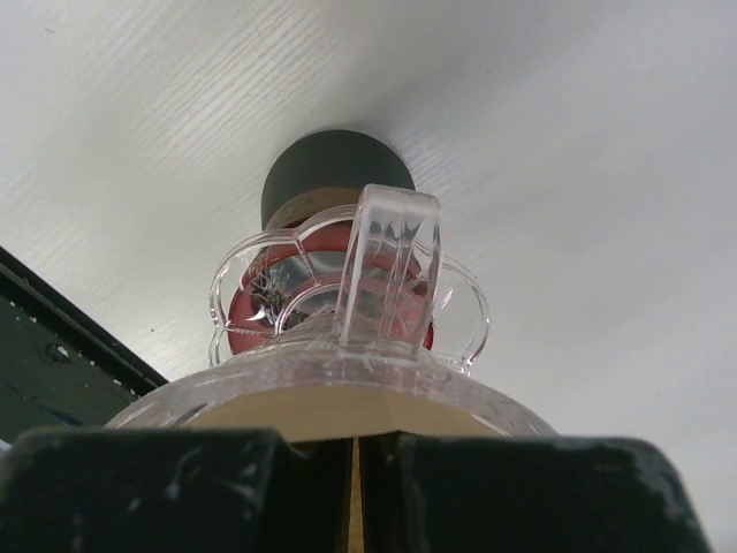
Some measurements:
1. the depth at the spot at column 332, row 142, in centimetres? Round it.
The depth is 24 cm.
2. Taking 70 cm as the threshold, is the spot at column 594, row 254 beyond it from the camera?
no
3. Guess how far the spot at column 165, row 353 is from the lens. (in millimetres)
325 mm or so.
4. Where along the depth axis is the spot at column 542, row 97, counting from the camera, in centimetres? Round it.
Close to 25 cm.
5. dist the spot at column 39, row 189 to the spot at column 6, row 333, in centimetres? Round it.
Straight line: 12 cm.
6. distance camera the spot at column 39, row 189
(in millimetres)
Looks like 262 mm.
